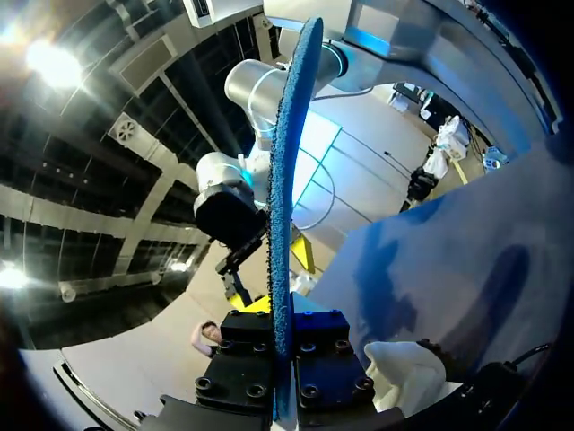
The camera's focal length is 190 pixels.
**Using depth, how far is the insole at <285, 162> from the surface at <160, 237>? Roughly is fine. Tell me briefly.**
The straight-line distance between the insole at <285, 162> and the surface at <160, 237> is 6.3 m.

**Using depth, how far is the surface at <159, 241> from the surface at <335, 245>? Roughly is fine. Tell me briefly.**
The straight-line distance between the surface at <159, 241> and the surface at <335, 245> is 5.4 m.

**Using depth, how far is the surface at <357, 114> from the surface at <374, 249>? Roughly is fine. Tell me briefly.**
The straight-line distance between the surface at <357, 114> and the surface at <374, 249> is 2.3 m.

